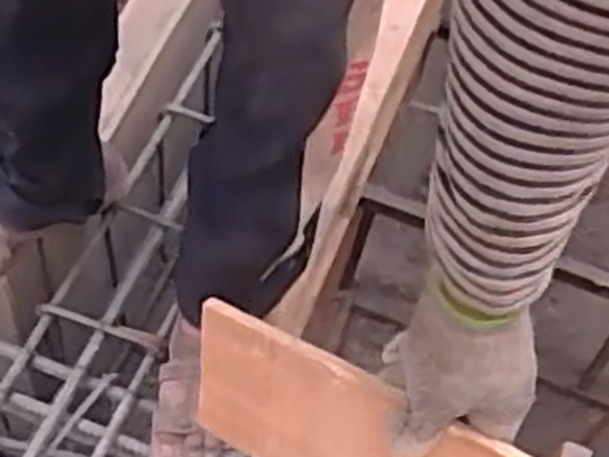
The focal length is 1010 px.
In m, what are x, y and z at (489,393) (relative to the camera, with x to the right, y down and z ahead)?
(0.103, 0.092, 0.563)

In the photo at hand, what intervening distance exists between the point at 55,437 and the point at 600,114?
0.71 meters

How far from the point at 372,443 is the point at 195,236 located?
33.3 cm

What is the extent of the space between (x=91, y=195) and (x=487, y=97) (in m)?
0.67

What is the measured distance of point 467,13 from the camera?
17.38 inches

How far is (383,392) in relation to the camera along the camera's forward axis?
63.6 centimetres

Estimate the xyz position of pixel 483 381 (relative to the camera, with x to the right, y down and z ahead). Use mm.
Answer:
(98, 84, 556)

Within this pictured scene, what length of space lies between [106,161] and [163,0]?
0.27 meters

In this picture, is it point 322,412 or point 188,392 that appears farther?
point 188,392

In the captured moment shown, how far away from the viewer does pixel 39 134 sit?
3.095 ft

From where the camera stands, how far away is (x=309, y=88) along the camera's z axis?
69.5 cm

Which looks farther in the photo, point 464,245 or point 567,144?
point 464,245

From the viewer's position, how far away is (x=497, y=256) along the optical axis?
49.4cm

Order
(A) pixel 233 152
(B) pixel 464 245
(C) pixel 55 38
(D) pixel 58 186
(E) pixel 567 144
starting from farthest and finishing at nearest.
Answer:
(D) pixel 58 186, (C) pixel 55 38, (A) pixel 233 152, (B) pixel 464 245, (E) pixel 567 144

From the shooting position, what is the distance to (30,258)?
1.09m

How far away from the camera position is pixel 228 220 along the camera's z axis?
2.920ft

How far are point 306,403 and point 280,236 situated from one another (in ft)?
0.67

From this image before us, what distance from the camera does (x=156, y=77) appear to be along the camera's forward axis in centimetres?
123.6

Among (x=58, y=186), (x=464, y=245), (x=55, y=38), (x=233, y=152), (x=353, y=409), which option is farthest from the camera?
(x=58, y=186)

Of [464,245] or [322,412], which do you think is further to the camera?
[322,412]

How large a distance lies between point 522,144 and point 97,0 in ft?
1.79

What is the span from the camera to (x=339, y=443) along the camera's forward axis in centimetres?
67.2

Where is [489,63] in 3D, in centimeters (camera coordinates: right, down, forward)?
(7.9, -7.0, 44.4)
